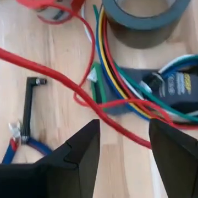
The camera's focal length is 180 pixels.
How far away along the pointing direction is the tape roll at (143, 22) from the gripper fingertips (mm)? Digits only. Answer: 118
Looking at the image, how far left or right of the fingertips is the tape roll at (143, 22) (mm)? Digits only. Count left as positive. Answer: -29
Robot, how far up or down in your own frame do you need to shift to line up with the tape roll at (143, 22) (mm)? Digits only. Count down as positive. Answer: -64
